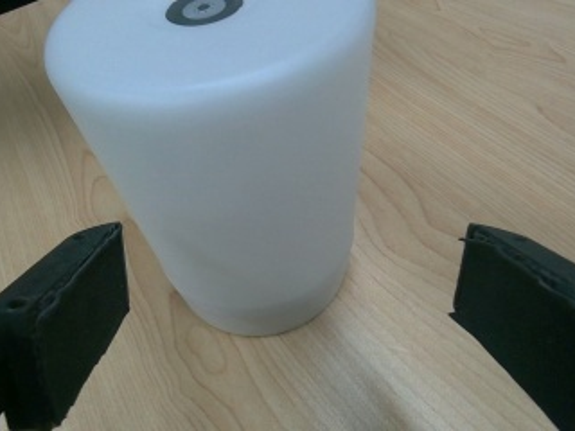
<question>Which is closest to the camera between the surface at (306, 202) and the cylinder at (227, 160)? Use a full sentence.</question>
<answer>Of the surface at (306, 202) and the cylinder at (227, 160), the one in front from the camera's view is the cylinder at (227, 160).</answer>
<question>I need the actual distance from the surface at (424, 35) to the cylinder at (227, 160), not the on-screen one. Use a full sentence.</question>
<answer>The vector from the surface at (424, 35) to the cylinder at (227, 160) has a length of 26.2 cm.</answer>
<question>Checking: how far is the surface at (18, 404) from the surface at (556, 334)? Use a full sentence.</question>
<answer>From the surface at (18, 404) to the surface at (556, 334) it is 9.1 cm.</answer>
